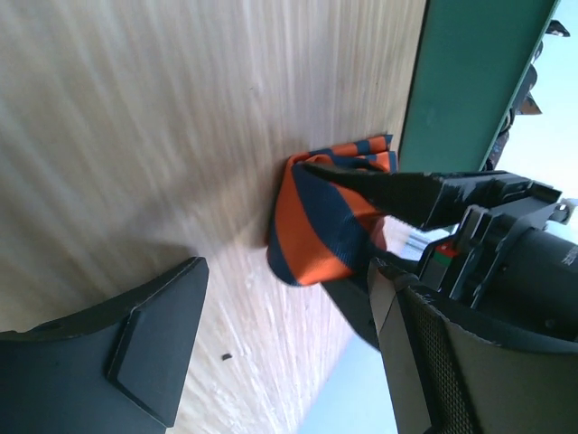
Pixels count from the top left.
Q: Can you tell me which is farther away, the point at (140, 109) or the point at (556, 324)? Reply in plain English.
A: Of the point at (140, 109) and the point at (556, 324), the more remote from the camera is the point at (556, 324).
Q: At what distance from the camera does the point at (466, 93) appear (mm)? A rough figure will do. Reply in plain English.
A: The z-distance from the camera to the point at (466, 93) is 291 mm.
Q: Depth estimate for the point at (55, 93), please. Give it in mm. A rough figure will do. Reply in plain English.
A: The range from the camera to the point at (55, 93) is 78 mm.
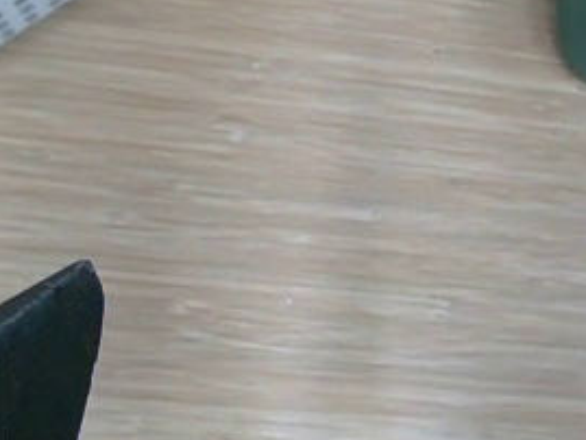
Q: At what distance from the camera does the point at (469, 1) appear (mm)? A rough figure will do. Reply in plain English.
A: The z-distance from the camera to the point at (469, 1) is 379 mm.
Q: Depth estimate for the point at (18, 59), please. Give it in mm. A rough figure will do. Reply in plain English.
A: The range from the camera to the point at (18, 59) is 358 mm.
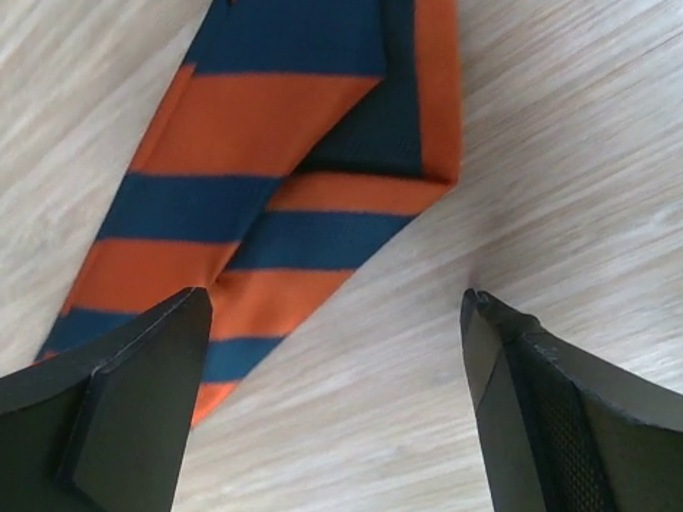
Q: At what distance from the camera does the point at (644, 176) appear (mm)? A rough figure will do. Reply in plain English.
A: The z-distance from the camera to the point at (644, 176) is 123 mm.
Q: Depth estimate for the point at (272, 346), please. Give it in mm. A rough figure will do. Reply in plain English.
A: The range from the camera to the point at (272, 346) is 170 mm.
